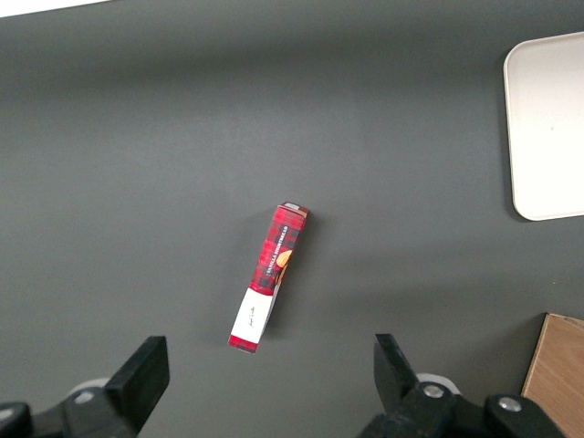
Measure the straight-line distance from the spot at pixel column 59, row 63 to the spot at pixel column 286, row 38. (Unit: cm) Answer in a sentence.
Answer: A string stretched from the spot at pixel column 59, row 63 to the spot at pixel column 286, row 38 would measure 35.7 cm.
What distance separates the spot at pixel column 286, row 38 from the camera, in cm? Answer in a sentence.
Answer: In this image, the depth of the spot at pixel column 286, row 38 is roughly 53.0 cm.
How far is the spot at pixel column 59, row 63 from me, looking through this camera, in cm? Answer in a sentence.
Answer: The depth of the spot at pixel column 59, row 63 is 54.9 cm.
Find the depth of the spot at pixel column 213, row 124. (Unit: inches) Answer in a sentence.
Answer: The spot at pixel column 213, row 124 has a depth from the camera of 21.6 in.
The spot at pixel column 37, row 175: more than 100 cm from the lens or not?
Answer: No
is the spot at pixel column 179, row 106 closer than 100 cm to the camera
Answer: Yes
